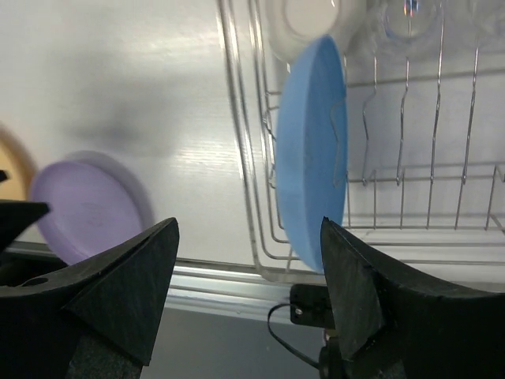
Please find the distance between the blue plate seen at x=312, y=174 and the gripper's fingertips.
7.9 centimeters.
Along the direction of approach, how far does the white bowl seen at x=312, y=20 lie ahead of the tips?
21.4 centimeters.
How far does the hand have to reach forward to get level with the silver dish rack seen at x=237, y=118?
23.8 centimeters.
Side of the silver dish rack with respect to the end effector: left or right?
Left.
